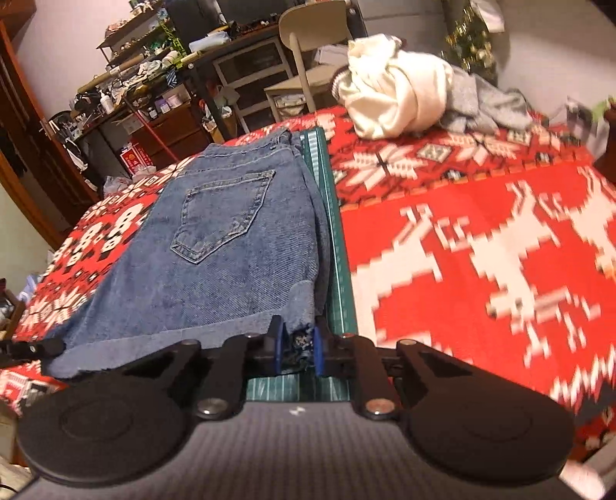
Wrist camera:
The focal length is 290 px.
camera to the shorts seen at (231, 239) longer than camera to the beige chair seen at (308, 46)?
Nope.
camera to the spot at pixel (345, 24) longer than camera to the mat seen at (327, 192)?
Yep.
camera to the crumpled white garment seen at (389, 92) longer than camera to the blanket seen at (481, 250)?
Yep.
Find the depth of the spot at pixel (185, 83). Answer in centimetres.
Looks like 146.4 cm.
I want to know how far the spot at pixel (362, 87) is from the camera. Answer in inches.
That's 12.4 in.
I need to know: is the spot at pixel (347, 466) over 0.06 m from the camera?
Nope.
